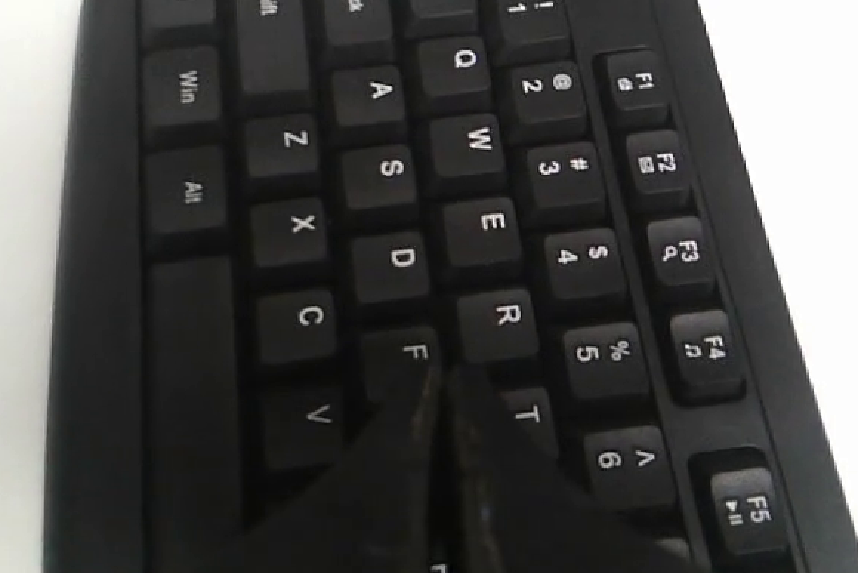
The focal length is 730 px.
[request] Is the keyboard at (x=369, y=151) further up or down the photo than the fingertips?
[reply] up
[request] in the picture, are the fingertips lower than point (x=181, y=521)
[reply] no
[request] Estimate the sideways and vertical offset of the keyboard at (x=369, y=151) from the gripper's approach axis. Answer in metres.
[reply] left 0.014 metres, then up 0.040 metres
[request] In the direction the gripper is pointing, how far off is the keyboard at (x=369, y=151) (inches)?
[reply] 1.9 inches
